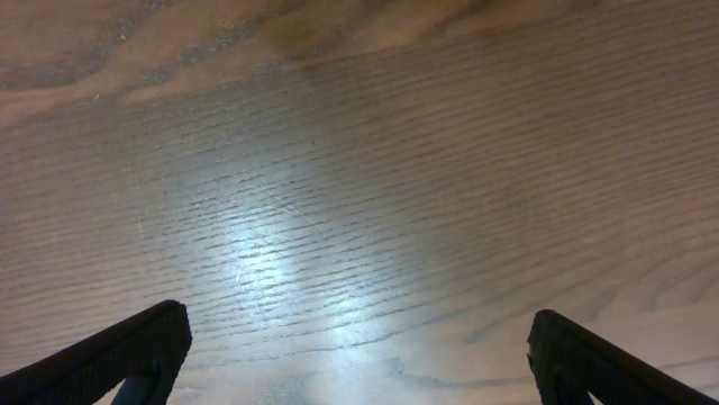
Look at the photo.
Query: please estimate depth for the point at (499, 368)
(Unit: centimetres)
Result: 23.9 centimetres.
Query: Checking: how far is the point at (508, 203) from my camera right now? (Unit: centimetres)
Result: 19.4 centimetres.
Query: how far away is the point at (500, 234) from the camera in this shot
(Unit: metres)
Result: 0.201 metres.
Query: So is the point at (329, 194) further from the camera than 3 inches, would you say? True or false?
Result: True.
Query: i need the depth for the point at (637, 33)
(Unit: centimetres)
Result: 16.4 centimetres.
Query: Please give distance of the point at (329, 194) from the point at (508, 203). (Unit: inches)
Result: 3.7 inches.
